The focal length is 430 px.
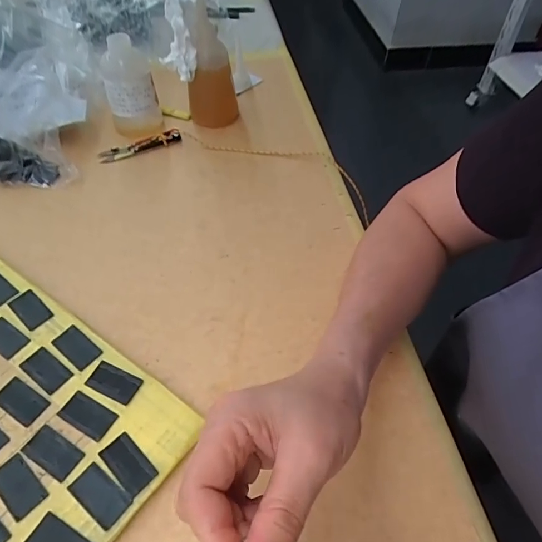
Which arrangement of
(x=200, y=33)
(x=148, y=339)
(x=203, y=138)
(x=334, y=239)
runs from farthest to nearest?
(x=203, y=138) → (x=200, y=33) → (x=334, y=239) → (x=148, y=339)

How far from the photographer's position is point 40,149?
0.521 m

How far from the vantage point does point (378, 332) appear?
0.303 m

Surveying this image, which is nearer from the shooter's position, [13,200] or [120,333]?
[120,333]

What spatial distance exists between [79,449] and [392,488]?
0.230 meters

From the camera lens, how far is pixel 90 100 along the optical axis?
56.8cm

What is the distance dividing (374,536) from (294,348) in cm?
15.0

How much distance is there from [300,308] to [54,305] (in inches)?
9.04

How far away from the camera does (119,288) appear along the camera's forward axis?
424 millimetres

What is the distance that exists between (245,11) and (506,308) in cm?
100.9

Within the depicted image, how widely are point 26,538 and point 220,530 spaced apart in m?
0.173

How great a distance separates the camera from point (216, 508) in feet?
0.652

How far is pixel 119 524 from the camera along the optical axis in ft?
0.947

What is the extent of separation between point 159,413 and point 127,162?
1.123 ft

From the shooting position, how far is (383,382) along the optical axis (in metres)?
0.358

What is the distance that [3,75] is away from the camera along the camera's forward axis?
1.598 feet

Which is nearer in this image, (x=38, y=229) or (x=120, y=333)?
(x=120, y=333)

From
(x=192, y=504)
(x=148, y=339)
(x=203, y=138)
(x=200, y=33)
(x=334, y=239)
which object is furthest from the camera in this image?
(x=203, y=138)

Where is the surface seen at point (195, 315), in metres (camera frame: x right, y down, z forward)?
(-0.071, 0.042, 0.403)

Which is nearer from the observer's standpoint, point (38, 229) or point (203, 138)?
point (38, 229)

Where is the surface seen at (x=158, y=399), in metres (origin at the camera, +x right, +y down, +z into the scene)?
(-0.089, 0.102, 0.341)

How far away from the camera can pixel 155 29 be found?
58.8 centimetres

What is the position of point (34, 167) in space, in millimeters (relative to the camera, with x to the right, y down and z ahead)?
(-285, -125, 517)
